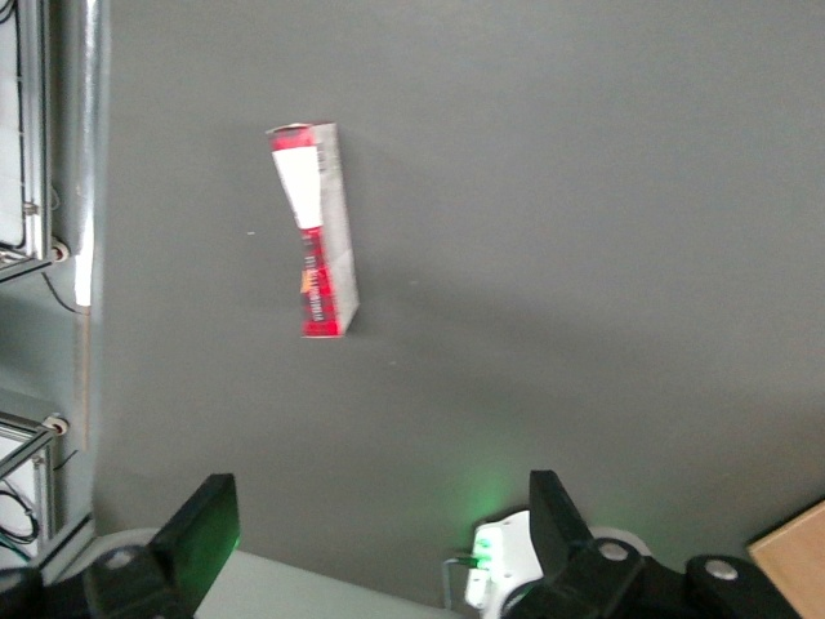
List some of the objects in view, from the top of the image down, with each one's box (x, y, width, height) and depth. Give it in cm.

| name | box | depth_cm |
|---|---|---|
| metal frame | [0, 0, 52, 281] | 133.9 |
| red and white box | [267, 123, 91, 215] | 46.3 |
| metal frame | [0, 413, 57, 134] | 166.6 |

